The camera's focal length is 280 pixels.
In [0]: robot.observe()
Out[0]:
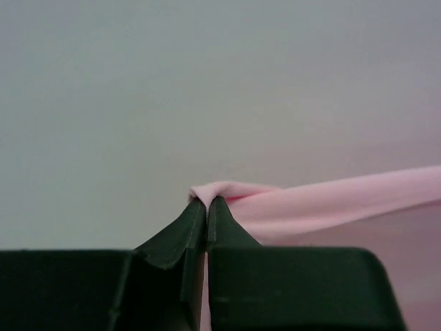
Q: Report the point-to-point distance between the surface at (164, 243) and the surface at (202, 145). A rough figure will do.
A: 22 centimeters
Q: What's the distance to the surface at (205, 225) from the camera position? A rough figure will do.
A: 11 centimeters
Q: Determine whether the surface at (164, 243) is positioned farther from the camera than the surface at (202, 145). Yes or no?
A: no
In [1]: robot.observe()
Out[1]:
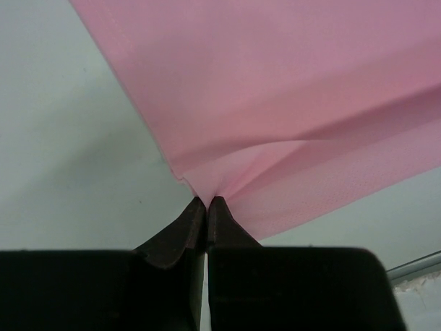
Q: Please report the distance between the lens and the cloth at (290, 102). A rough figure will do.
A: 20 centimeters
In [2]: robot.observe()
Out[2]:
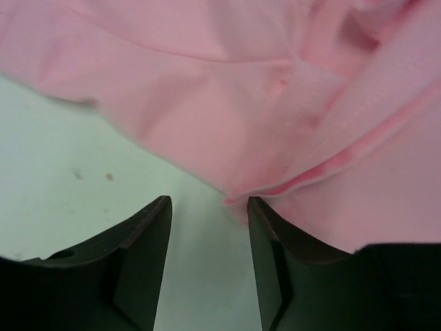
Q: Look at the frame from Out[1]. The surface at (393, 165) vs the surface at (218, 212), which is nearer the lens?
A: the surface at (218, 212)
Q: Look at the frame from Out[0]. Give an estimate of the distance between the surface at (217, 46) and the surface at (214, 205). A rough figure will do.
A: 24 centimeters
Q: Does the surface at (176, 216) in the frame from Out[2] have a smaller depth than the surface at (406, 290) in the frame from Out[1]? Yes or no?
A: yes
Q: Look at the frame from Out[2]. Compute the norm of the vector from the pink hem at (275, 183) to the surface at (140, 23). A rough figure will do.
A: 13 centimeters
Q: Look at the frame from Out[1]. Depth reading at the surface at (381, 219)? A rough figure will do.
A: 24 centimeters
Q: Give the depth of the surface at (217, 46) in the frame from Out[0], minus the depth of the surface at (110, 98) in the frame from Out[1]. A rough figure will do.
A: 12 centimeters
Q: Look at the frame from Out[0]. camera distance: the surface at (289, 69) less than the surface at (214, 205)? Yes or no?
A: no
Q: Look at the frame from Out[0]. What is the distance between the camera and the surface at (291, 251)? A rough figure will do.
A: 4 centimeters
